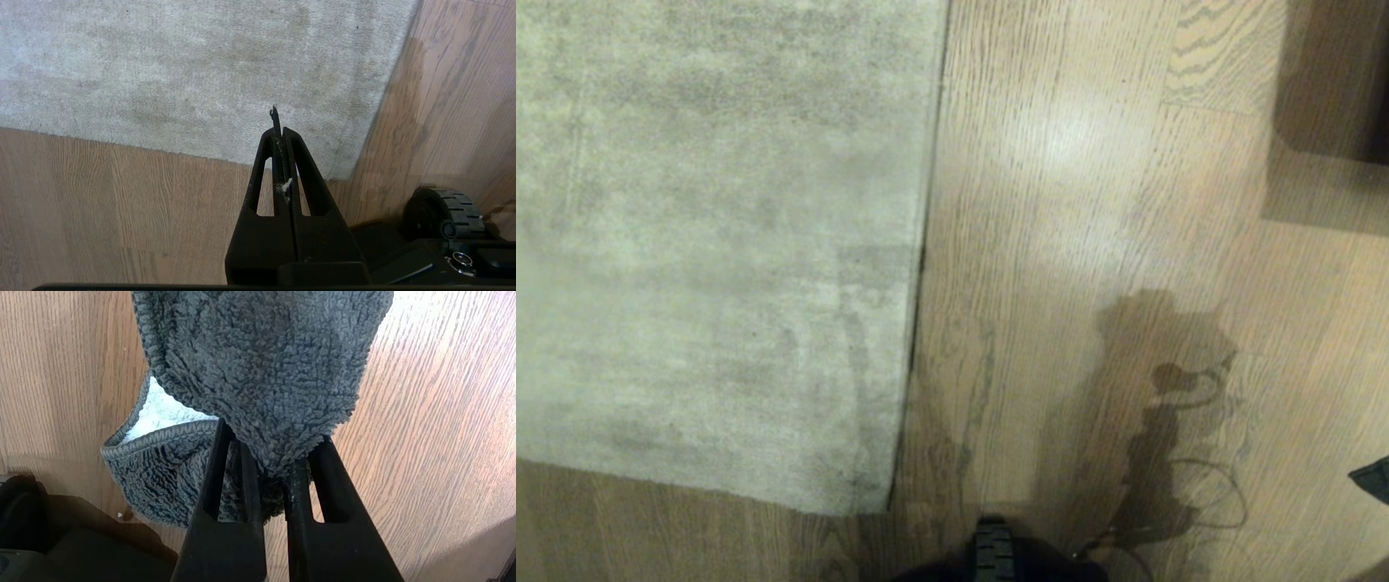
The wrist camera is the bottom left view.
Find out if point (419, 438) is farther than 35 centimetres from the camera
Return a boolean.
True

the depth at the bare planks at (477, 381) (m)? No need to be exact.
0.48 metres.

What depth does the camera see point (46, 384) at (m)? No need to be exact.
0.46 metres.

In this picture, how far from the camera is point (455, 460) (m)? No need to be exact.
0.53 metres.

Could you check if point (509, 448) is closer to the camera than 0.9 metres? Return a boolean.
True

